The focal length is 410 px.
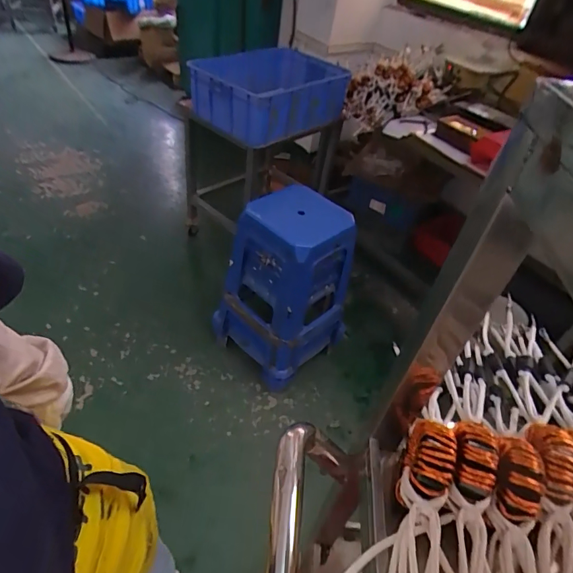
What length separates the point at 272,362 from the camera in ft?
4.990

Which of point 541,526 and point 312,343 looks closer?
point 541,526

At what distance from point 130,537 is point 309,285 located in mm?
940

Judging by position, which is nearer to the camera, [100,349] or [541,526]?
[541,526]

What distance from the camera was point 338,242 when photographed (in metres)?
1.370

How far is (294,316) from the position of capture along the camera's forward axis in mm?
1445

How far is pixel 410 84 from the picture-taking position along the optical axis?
5.388 ft

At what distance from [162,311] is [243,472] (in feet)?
2.842

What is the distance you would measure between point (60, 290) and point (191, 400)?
0.914m

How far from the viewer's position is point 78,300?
6.418ft

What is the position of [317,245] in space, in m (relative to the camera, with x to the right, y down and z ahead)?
(0.098, -0.127, 1.306)

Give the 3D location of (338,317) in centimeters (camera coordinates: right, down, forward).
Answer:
(21.2, 12.5, 167.8)

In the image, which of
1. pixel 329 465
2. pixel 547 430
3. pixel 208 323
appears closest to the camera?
pixel 547 430

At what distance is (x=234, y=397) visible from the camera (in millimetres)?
1631

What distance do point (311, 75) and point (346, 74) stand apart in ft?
0.490

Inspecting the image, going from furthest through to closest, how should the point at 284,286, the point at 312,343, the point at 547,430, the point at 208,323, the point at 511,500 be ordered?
the point at 208,323, the point at 312,343, the point at 284,286, the point at 547,430, the point at 511,500

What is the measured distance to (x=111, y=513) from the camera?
49.9 cm

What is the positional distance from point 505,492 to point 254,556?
103.0 cm

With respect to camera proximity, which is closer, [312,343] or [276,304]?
[276,304]

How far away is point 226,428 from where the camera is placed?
5.026 feet

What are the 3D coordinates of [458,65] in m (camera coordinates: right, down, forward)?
(0.737, -0.946, 1.785)

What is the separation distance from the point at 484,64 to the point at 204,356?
177.1 cm

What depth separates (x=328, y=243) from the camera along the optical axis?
1.337m
